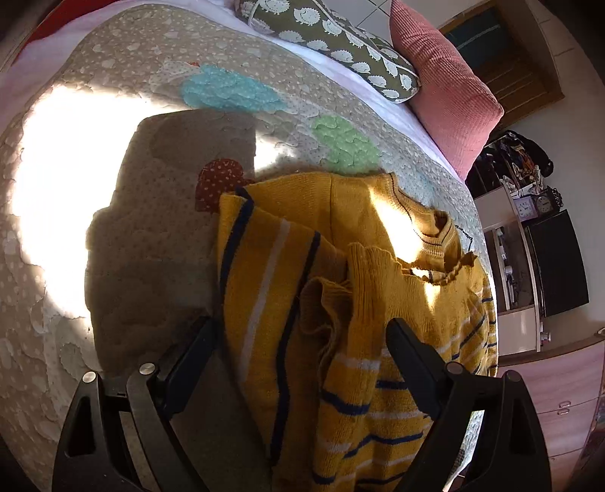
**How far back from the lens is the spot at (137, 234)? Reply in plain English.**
The spot at (137, 234) has a depth from the camera of 0.097 metres.

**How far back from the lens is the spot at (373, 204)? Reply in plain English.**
The spot at (373, 204) has a depth from the camera of 0.195 metres.

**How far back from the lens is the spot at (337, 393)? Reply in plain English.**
The spot at (337, 393) has a depth from the camera of 0.094 metres.

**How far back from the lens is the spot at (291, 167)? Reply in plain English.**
The spot at (291, 167) has a depth from the camera of 0.169 metres.

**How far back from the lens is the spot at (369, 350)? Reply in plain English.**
The spot at (369, 350) has a depth from the camera of 0.098 metres.

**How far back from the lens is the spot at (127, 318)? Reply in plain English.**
The spot at (127, 318) has a depth from the camera of 0.085 metres.

